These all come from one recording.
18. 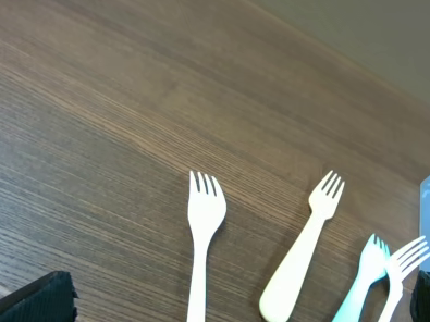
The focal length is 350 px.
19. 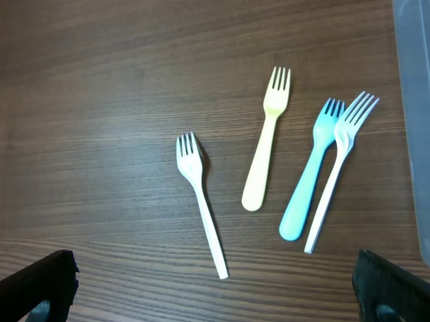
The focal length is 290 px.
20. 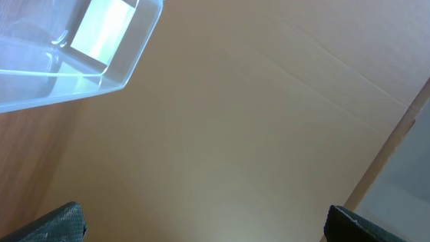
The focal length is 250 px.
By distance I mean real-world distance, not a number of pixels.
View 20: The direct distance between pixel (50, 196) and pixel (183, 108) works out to 15.8 in.
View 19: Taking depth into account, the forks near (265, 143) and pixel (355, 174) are 3.8 in apart.
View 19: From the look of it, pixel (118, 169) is 14.3 in from the camera.
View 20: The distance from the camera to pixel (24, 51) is 10.5 in.
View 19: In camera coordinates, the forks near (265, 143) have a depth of 12.5 in.
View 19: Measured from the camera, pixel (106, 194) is 14.2 in away.
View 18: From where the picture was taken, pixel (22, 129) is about 9.7 in away.
